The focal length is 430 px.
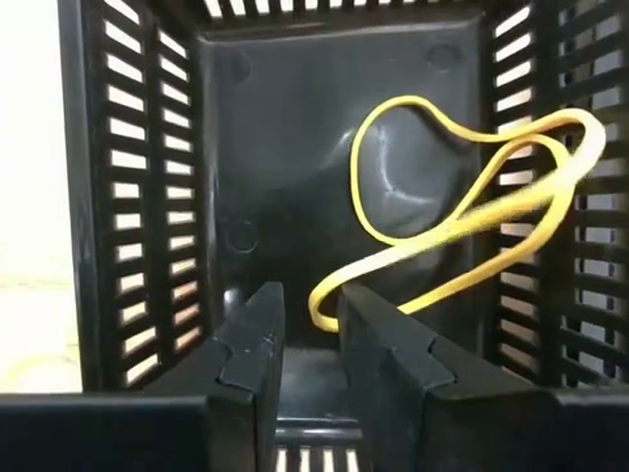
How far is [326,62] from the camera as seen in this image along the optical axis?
0.130 m

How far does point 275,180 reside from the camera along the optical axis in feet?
0.435

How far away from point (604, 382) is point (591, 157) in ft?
0.152

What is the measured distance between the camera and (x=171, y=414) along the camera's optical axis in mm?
33

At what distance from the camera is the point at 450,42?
5.06 inches

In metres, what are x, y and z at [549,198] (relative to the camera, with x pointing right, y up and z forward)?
(0.053, 0.009, 0.102)

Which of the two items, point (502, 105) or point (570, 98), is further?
point (502, 105)

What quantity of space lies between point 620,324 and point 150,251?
0.342ft

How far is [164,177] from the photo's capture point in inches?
4.42

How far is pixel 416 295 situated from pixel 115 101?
99mm

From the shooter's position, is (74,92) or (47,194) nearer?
(74,92)

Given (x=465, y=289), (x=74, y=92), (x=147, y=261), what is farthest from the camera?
(x=465, y=289)

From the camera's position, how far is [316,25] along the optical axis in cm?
12.8

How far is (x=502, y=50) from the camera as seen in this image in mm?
123

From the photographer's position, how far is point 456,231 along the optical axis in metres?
0.125

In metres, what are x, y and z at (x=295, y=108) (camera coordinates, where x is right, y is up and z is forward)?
(-0.006, 0.039, 0.131)

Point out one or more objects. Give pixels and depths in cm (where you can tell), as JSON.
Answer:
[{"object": "thin yellow rubber band", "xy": [452, 227]}, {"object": "black bin", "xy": [136, 197], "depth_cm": 10.1}]

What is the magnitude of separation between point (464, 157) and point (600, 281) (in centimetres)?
5.2
